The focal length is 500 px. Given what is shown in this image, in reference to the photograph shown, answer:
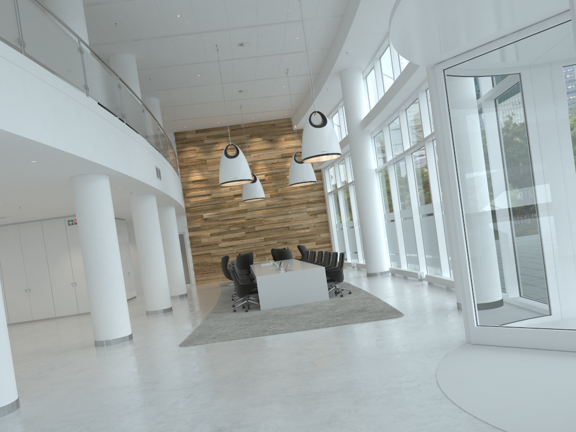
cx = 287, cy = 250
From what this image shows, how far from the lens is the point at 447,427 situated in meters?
3.47

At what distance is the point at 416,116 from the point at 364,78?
4505 mm

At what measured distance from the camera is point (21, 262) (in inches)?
605

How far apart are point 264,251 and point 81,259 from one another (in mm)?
8448

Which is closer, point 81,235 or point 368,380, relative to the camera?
point 368,380

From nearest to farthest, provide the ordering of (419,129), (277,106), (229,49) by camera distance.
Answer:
(419,129) < (229,49) < (277,106)

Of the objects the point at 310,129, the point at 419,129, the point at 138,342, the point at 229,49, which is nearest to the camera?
the point at 138,342

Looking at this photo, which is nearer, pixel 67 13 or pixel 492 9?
pixel 492 9

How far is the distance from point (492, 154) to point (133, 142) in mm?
7616

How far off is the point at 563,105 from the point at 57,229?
1450 cm

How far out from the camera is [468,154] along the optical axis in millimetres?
5359

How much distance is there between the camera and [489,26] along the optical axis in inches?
180

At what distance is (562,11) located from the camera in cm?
446

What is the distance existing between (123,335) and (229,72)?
9.29m

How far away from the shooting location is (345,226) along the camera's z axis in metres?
20.3

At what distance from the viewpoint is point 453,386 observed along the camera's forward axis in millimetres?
4269

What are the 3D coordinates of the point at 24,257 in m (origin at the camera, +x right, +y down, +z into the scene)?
(-8.12, 0.23, 15.36)

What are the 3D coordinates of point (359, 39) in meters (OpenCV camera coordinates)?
(1.78, -5.29, 12.47)

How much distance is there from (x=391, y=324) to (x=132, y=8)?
8.44m

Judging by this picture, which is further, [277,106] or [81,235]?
[277,106]

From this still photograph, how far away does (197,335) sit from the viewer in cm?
863

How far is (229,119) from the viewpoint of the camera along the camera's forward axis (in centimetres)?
2074

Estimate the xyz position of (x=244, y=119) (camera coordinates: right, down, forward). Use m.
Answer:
(-1.84, -5.54, 21.08)
